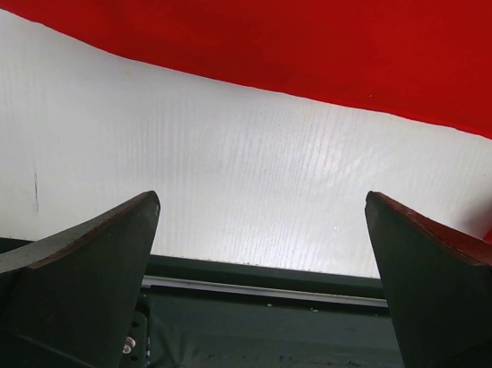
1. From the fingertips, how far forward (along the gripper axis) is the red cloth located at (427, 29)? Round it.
Roughly 12 cm.
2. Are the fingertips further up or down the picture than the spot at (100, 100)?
In the picture, the fingertips appear further down.
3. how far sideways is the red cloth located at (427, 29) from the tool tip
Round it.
10 cm right, approximately.
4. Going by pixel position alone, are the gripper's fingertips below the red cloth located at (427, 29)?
Yes.
